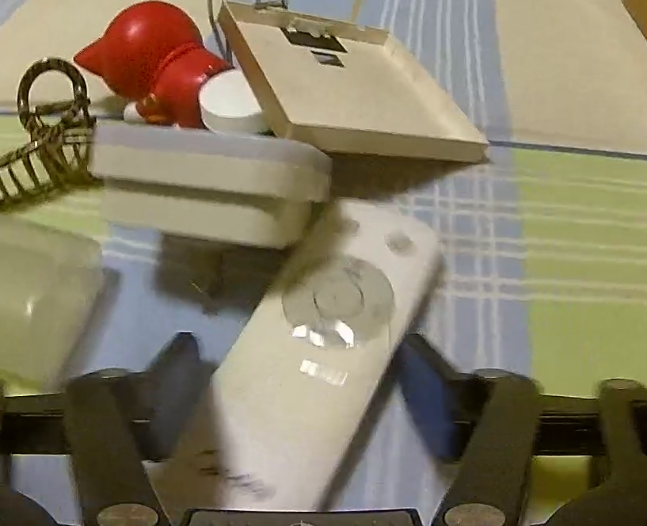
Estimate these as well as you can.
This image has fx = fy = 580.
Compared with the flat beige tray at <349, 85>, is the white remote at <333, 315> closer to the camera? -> yes
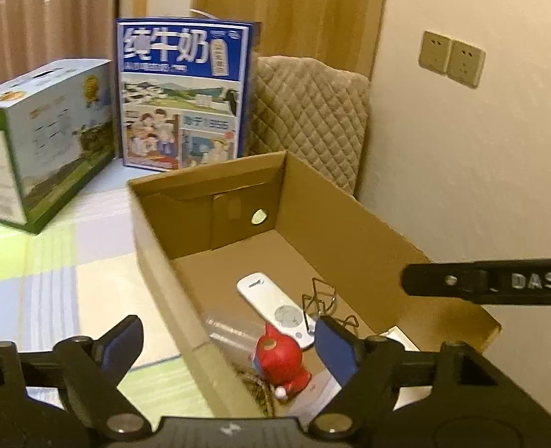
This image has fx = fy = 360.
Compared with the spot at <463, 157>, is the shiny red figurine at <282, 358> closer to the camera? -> yes
